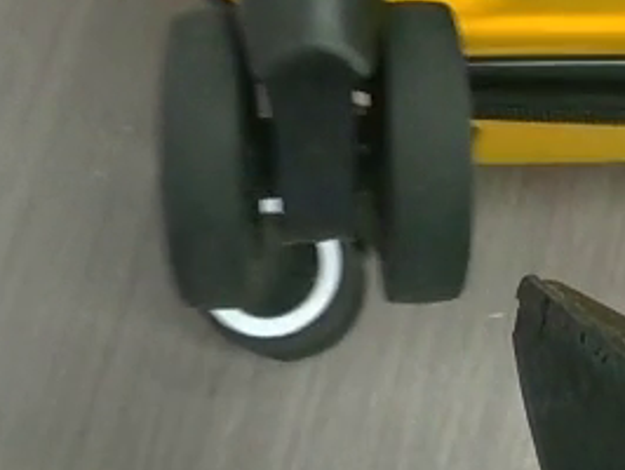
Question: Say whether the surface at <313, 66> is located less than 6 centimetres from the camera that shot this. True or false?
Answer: false

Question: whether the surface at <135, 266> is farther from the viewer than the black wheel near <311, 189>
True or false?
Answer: true

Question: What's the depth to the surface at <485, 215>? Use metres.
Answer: 0.341 metres

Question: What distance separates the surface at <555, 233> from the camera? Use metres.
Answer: 0.339 metres

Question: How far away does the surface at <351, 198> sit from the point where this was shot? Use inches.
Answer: 6.0 inches

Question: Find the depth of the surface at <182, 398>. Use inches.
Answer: 13.1 inches

